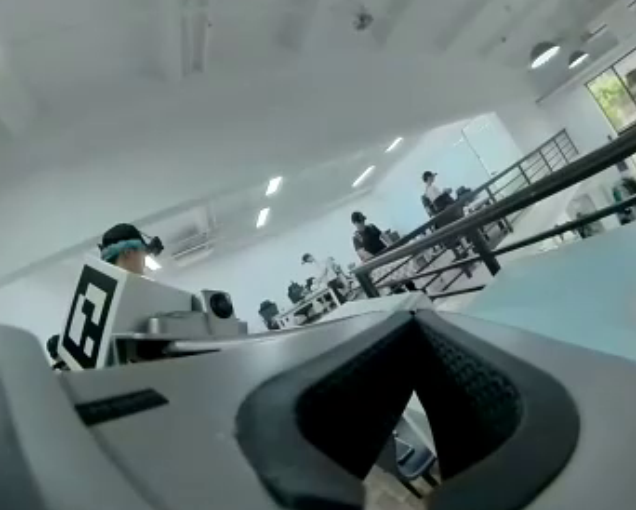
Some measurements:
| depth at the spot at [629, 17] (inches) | 77.1 |
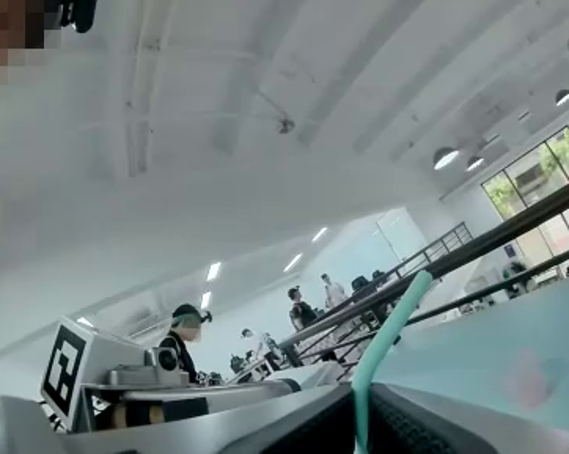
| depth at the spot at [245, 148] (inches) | 152.5 |
